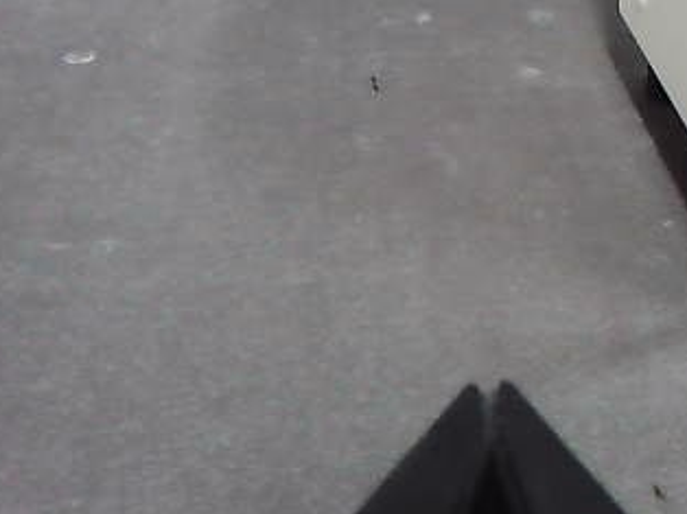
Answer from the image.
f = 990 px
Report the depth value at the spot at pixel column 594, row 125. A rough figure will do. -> about 0.43m
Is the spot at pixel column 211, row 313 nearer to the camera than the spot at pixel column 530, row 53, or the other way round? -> the spot at pixel column 211, row 313
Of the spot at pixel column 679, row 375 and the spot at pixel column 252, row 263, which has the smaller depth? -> the spot at pixel column 679, row 375
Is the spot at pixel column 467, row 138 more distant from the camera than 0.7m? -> no
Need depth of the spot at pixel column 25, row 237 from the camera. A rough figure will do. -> about 0.38m
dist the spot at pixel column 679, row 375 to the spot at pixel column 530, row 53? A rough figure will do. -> about 0.24m
